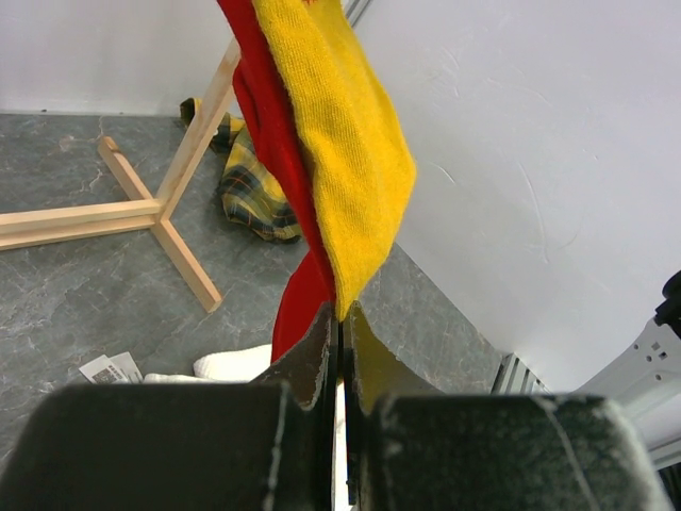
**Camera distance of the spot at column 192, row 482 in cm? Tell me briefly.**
I'd say 2.9cm.

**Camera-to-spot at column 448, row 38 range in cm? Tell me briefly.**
I'd estimate 77.1cm.

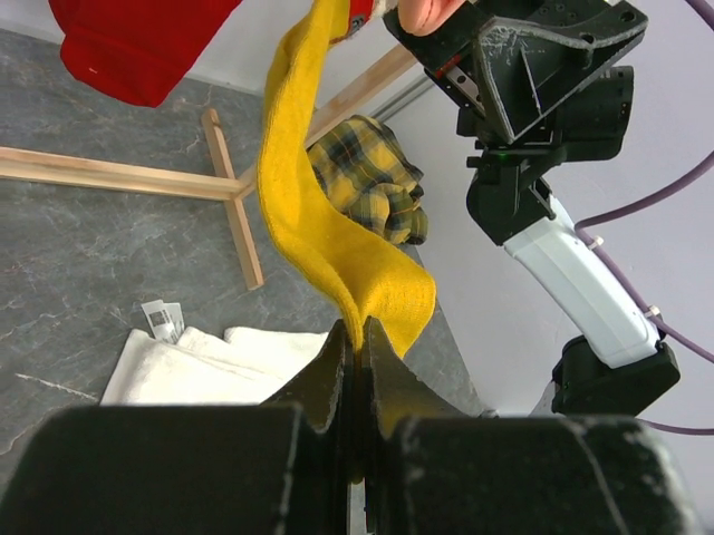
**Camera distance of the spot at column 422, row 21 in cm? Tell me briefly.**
I'd say 28.8cm.

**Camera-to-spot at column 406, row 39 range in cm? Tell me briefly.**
I'd estimate 29.6cm.

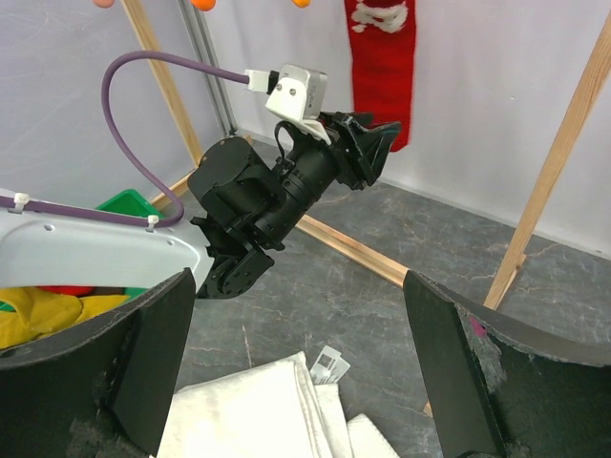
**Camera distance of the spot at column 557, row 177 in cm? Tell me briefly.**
I'd say 28.4cm.

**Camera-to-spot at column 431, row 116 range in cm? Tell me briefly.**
I'd estimate 59.4cm.

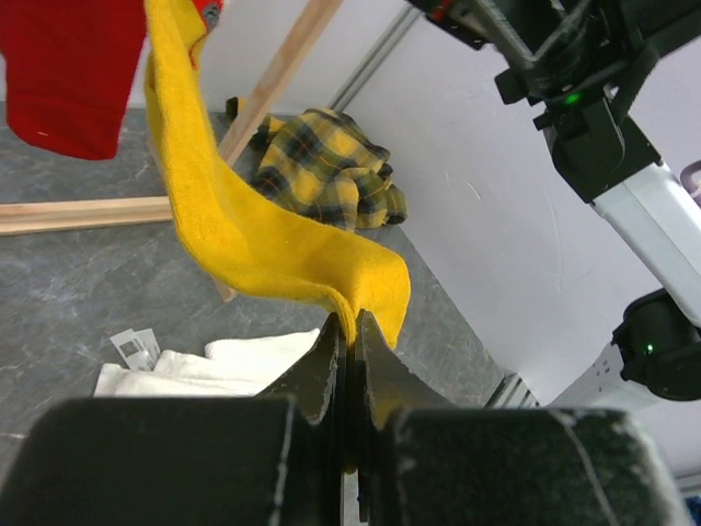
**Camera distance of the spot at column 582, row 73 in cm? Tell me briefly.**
I'd say 29.1cm.

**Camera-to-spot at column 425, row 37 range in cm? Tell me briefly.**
I'd estimate 86.3cm.

